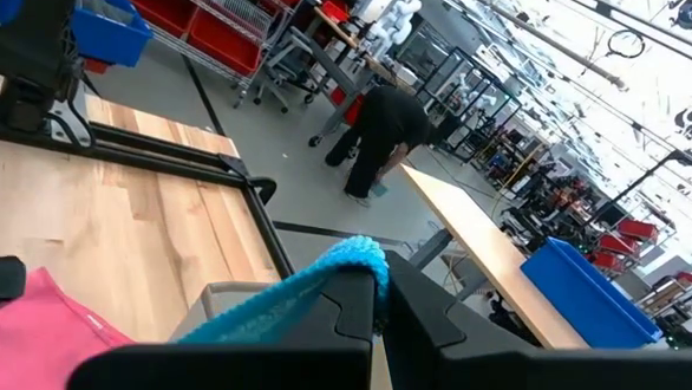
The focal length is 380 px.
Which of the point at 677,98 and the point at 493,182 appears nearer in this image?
the point at 677,98

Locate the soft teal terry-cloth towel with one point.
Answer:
(313, 281)

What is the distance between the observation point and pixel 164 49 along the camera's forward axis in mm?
3246

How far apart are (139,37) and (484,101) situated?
4.338 m

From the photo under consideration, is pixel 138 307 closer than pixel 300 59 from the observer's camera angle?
Yes

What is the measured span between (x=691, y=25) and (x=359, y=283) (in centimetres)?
482.7

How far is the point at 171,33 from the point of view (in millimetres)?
2966

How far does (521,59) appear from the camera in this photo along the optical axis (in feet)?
16.035

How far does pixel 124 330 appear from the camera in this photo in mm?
419

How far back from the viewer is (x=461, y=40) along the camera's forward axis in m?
5.240

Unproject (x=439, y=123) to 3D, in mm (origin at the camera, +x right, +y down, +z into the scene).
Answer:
(1274, -969, 5196)

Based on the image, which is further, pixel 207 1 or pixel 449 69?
pixel 449 69

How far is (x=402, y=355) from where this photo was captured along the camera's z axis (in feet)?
0.253

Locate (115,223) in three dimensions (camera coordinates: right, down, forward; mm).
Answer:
(-319, 40, 518)

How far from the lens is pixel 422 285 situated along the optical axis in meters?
0.080

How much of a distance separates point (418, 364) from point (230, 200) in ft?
2.275

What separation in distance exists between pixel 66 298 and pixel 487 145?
202.60 inches

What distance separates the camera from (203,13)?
9.851ft
